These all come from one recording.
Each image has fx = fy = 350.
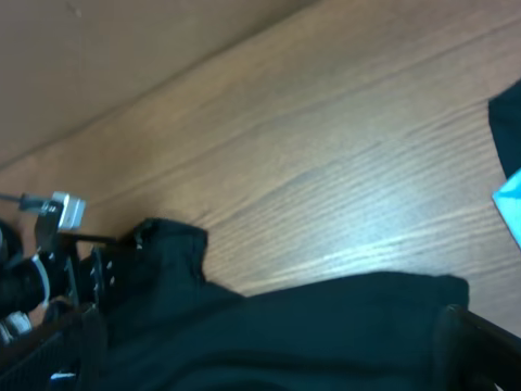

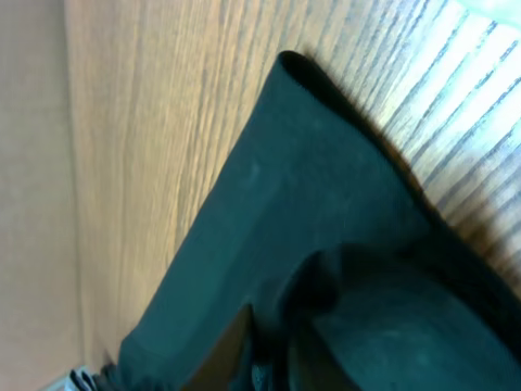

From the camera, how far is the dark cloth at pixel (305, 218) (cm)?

18.6

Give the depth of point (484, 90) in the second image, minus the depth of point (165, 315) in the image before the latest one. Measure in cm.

-40.3

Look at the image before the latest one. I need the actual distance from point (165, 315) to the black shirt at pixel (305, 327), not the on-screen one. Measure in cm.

21.0

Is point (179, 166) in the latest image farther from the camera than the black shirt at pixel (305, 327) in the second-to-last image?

No.

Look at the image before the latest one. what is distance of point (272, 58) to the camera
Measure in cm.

55.2

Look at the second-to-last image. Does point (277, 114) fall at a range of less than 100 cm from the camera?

Yes.

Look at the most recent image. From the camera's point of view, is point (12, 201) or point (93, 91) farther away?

point (12, 201)

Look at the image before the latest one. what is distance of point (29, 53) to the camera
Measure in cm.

47.6

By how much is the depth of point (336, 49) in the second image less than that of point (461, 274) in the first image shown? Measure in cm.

24.3

